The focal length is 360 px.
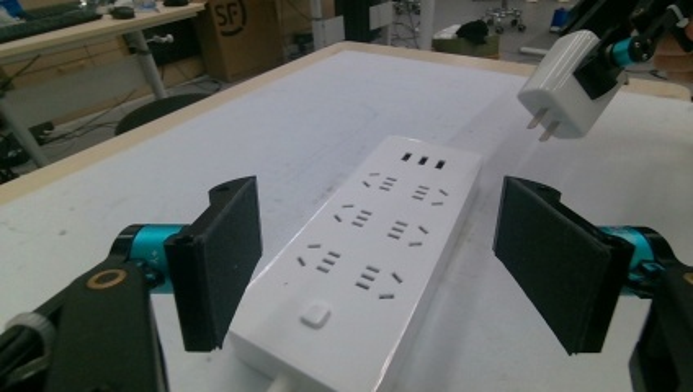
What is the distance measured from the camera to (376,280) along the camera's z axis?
19.3 centimetres

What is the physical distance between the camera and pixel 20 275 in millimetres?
251

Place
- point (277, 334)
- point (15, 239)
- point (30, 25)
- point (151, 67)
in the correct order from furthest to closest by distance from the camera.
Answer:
point (151, 67) → point (30, 25) → point (15, 239) → point (277, 334)

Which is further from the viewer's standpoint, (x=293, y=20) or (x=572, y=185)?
(x=293, y=20)

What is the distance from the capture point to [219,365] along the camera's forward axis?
0.626 feet

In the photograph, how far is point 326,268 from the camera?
201 mm

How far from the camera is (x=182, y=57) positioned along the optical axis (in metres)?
2.450

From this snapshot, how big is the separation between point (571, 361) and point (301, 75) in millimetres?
493

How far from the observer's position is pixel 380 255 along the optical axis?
0.680 ft

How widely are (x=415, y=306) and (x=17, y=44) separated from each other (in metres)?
1.396

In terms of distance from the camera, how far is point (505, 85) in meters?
0.477

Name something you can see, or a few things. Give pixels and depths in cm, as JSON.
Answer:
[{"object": "charger", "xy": [564, 87], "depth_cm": 21.2}]

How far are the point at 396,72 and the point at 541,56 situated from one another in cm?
257.9

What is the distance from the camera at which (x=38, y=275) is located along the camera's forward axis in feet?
0.821

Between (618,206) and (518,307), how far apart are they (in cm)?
14.1

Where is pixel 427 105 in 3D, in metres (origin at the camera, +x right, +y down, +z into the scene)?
(0.099, -0.112, 0.437)

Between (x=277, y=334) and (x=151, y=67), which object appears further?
(x=151, y=67)

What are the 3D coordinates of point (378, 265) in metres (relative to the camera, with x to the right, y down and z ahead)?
(0.018, 0.039, 0.201)
